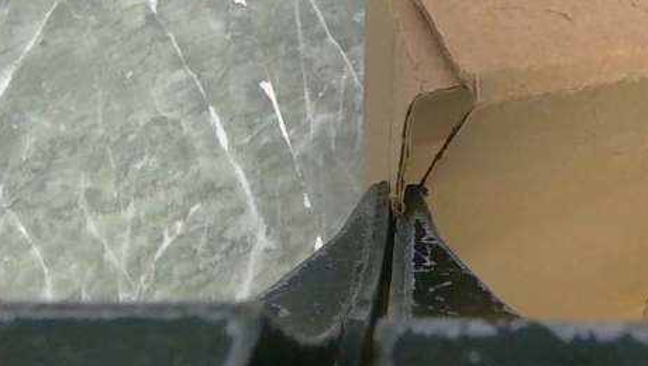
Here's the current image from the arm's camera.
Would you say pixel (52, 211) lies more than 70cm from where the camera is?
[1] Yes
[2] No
[2]
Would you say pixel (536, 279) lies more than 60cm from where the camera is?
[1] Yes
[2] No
[2]
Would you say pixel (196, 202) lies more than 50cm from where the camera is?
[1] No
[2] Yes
[1]
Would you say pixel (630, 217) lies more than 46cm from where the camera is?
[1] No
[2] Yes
[1]
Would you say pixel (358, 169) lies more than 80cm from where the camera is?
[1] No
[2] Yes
[1]
